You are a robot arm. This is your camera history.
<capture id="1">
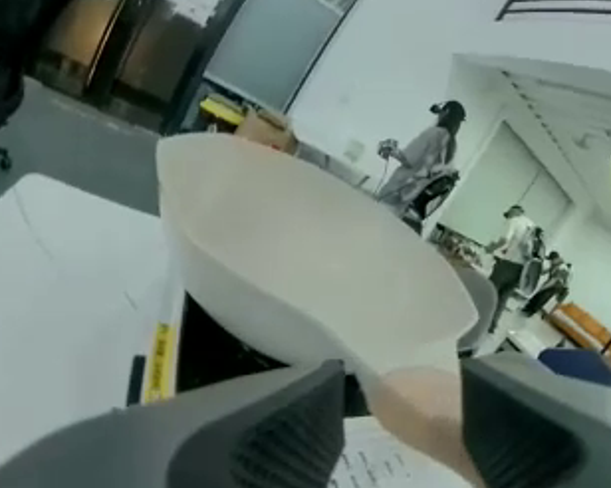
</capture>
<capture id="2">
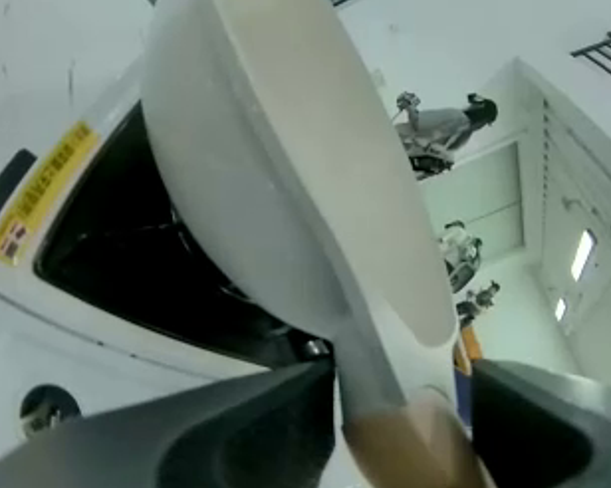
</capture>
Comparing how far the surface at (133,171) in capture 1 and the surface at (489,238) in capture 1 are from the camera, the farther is the surface at (489,238) in capture 1.
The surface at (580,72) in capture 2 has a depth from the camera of 1.58 m.
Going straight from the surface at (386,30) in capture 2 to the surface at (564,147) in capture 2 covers 2.30 m.
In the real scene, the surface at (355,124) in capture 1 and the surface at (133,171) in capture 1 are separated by 1.95 m, point to point.
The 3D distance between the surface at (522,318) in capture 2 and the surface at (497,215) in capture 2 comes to 2.44 m.
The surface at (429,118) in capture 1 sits 2.82 m from the camera.
